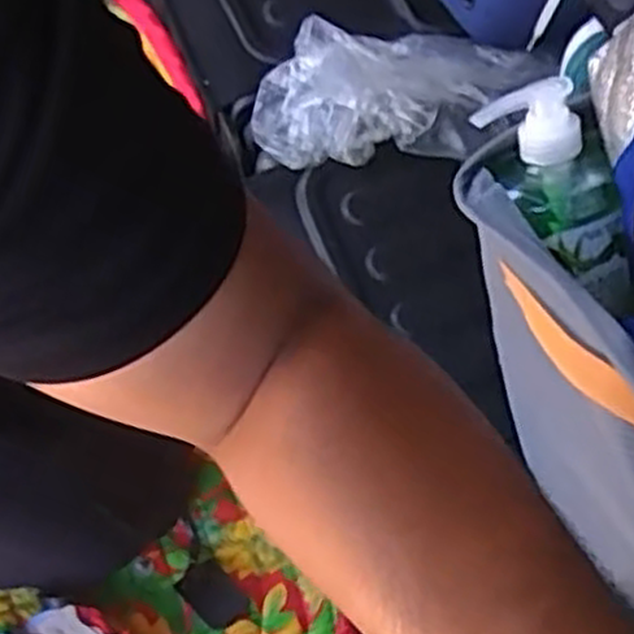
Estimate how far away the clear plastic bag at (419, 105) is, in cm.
68.6
